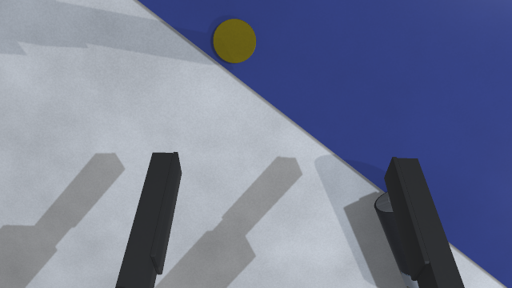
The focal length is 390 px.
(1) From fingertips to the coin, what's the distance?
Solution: 6.4 cm
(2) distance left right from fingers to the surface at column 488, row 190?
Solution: right: 10.4 cm
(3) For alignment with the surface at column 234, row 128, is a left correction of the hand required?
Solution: yes
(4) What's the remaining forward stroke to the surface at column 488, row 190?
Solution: 2.6 cm
